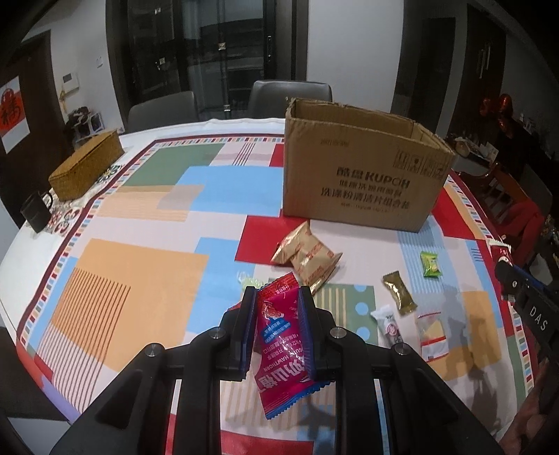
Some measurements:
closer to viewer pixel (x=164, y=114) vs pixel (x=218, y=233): Pixel (x=218, y=233).
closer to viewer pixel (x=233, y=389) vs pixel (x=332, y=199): Pixel (x=233, y=389).
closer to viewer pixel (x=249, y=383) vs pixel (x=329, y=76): Pixel (x=249, y=383).
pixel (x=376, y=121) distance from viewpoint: 31.1 centimetres.
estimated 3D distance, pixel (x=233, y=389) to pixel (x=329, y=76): 150.2 centimetres.
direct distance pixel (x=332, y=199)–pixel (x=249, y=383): 24.8 centimetres.
